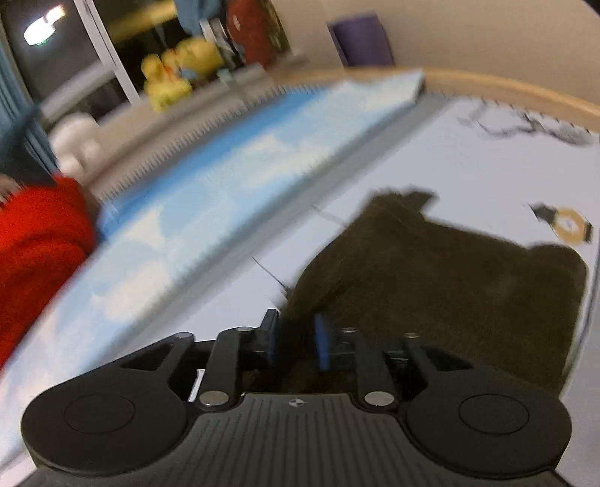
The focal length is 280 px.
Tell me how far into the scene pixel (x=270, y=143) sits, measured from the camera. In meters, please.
0.512 m
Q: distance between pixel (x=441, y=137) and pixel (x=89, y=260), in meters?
0.672 m
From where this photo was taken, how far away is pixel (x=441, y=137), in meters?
0.351 m
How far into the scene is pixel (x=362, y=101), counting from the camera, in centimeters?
51.4 cm
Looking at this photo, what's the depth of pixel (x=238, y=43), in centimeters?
88.5 cm
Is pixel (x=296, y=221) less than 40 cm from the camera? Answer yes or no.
Yes
